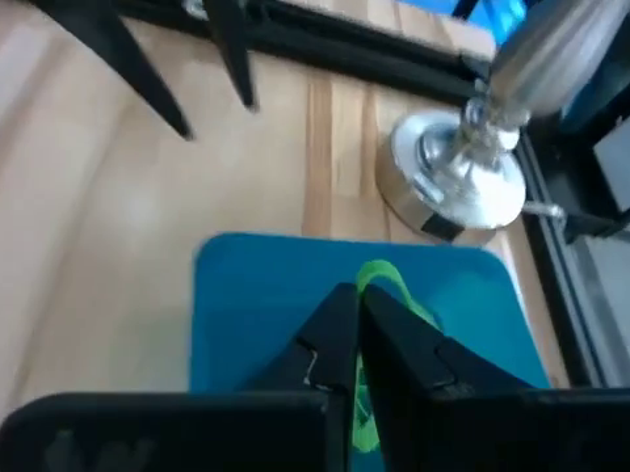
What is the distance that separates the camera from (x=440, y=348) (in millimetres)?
71

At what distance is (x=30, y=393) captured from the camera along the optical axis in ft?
0.706

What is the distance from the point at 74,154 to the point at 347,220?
0.647 ft

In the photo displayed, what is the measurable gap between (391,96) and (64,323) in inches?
13.61

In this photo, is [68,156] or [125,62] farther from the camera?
[68,156]

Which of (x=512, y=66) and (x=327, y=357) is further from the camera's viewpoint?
(x=512, y=66)

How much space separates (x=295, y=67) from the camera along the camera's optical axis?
411 millimetres

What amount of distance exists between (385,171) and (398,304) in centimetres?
26.6

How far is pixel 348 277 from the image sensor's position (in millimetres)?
263

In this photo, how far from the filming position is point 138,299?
254 millimetres

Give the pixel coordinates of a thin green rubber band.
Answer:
(377, 278)

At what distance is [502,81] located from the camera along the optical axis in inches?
10.91

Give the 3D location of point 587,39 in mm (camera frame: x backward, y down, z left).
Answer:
(-243, -115, -159)

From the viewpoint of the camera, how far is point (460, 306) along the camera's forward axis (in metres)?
0.285

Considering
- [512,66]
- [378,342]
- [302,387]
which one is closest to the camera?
[302,387]

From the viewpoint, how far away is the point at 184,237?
28.3 centimetres

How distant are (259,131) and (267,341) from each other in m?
0.177

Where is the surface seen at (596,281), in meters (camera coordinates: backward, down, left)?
(-1.611, 0.174, -1.085)
